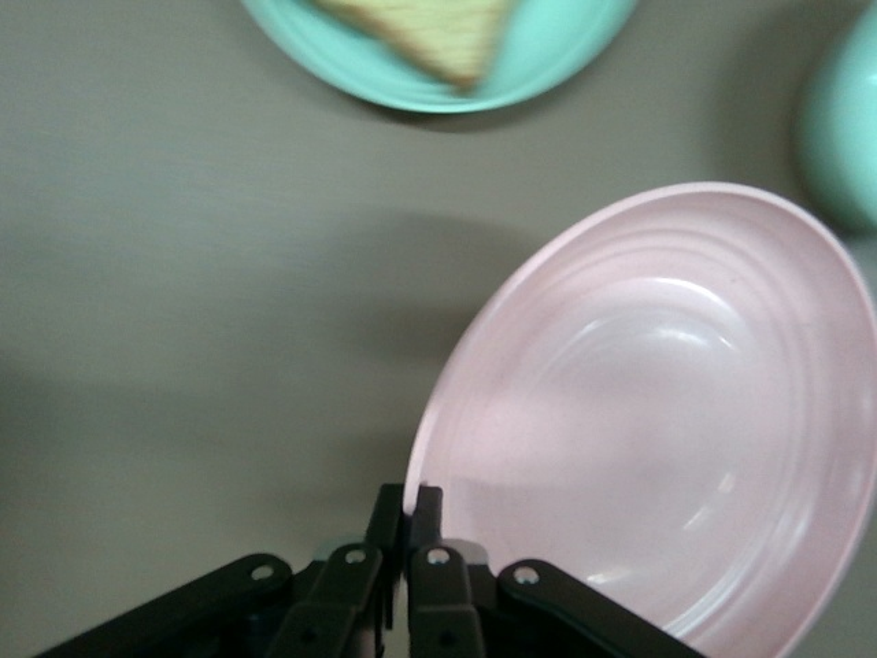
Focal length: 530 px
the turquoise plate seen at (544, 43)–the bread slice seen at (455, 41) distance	4.6cm
